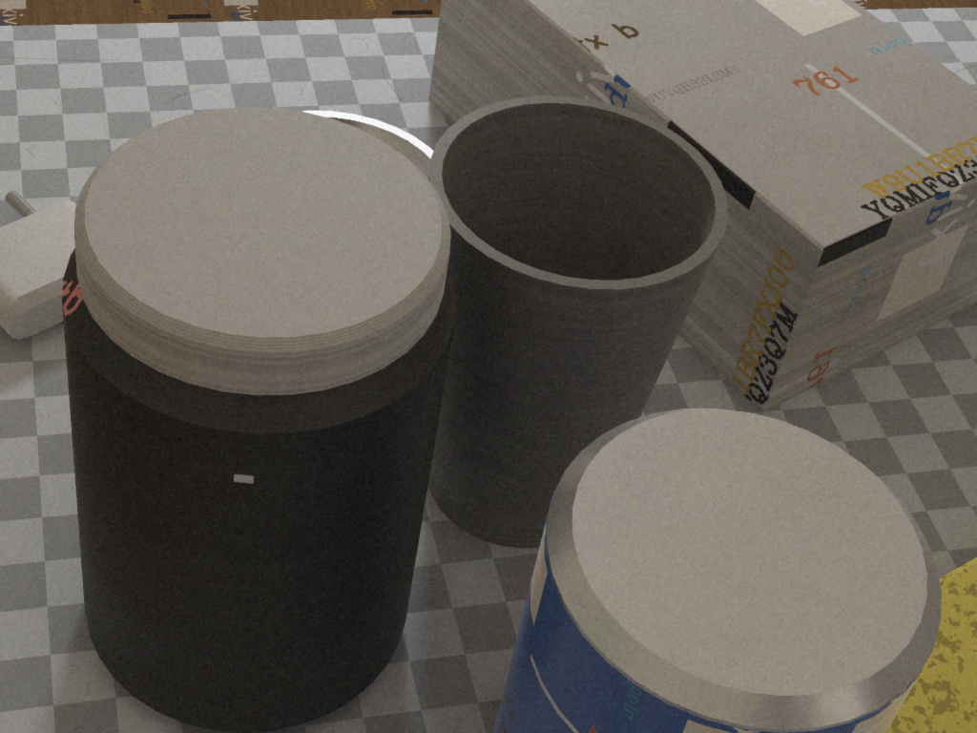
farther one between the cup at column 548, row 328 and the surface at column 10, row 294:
the surface at column 10, row 294
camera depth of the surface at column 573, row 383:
372 mm
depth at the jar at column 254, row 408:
297 mm
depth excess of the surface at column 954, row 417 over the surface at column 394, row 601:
116 mm
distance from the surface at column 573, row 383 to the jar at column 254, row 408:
98 mm
